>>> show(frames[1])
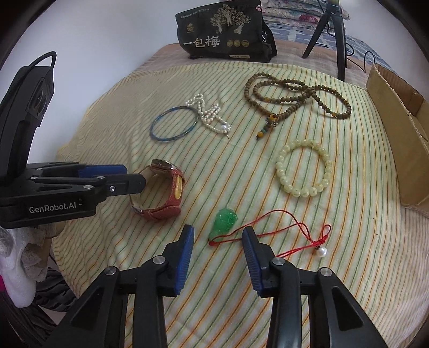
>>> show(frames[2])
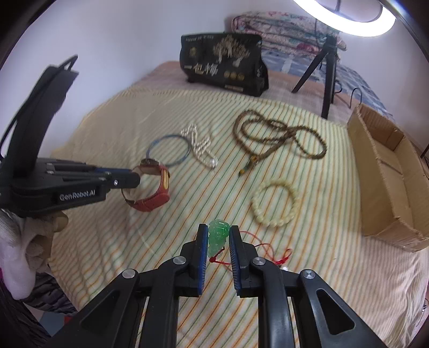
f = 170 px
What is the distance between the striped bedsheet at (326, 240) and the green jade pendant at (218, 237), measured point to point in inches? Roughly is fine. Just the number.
5

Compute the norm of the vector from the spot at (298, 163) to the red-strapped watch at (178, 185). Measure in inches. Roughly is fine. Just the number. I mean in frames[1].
4

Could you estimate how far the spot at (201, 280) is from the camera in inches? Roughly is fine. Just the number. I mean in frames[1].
5

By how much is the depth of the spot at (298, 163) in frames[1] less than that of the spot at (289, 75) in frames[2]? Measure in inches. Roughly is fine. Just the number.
11

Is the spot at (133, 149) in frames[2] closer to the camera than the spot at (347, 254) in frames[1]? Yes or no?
No

